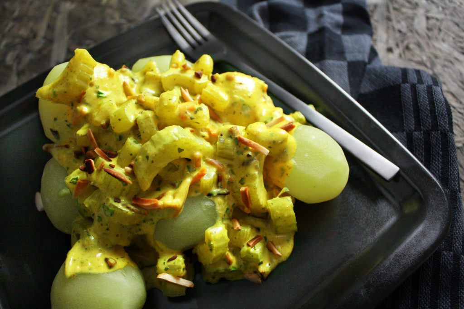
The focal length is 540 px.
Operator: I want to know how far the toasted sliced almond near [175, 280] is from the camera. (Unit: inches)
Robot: 12
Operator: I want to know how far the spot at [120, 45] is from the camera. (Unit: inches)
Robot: 15
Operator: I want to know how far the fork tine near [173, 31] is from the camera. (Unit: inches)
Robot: 16
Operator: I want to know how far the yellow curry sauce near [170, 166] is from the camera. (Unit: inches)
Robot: 12
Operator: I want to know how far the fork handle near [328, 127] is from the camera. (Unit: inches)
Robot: 13
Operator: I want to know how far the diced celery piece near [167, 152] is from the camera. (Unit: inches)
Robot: 11
